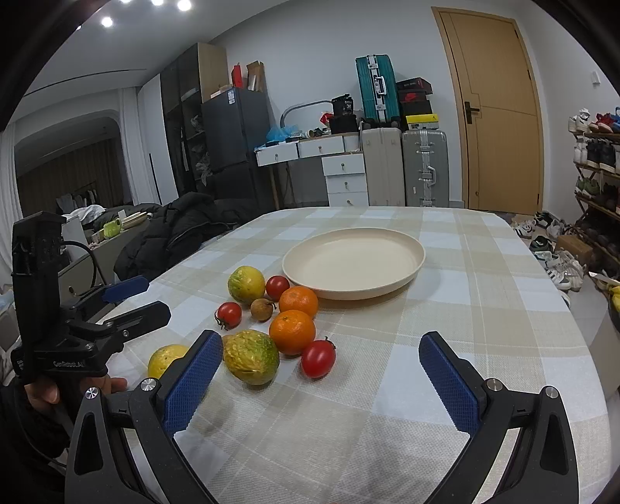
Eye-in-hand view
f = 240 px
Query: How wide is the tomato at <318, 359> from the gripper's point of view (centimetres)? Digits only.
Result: 3.4
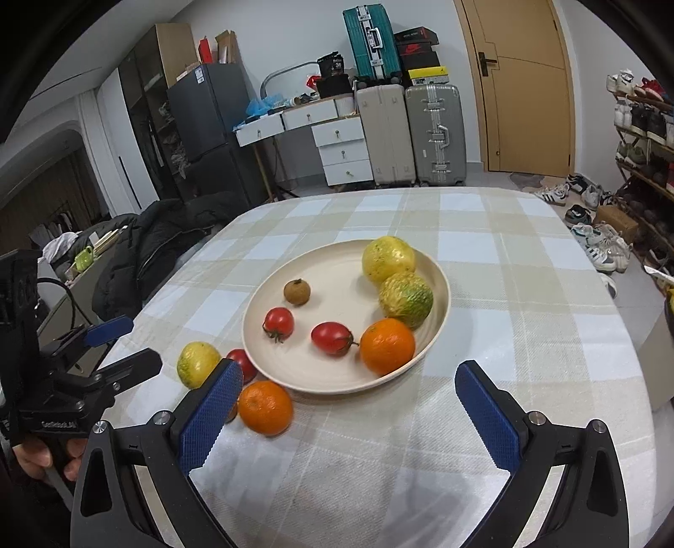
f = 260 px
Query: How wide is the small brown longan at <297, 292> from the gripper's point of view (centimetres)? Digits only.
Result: 3.0
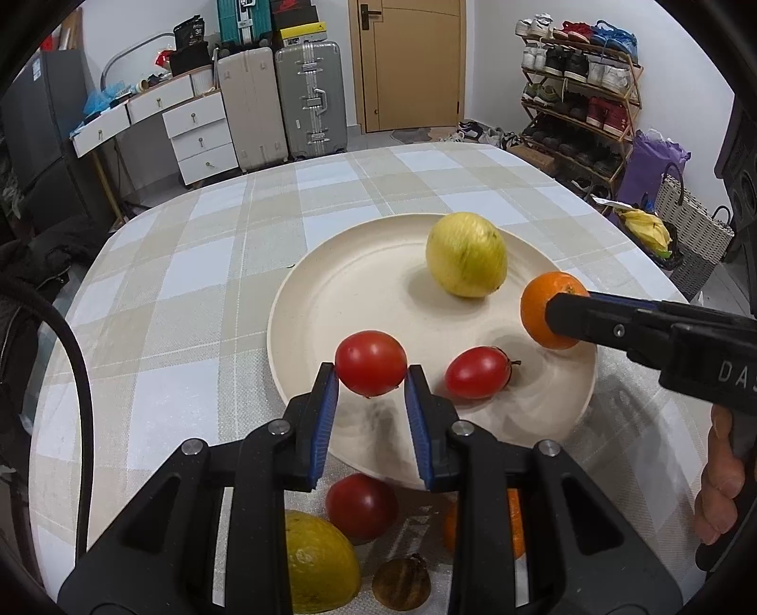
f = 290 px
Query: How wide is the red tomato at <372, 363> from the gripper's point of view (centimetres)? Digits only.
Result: 2.9
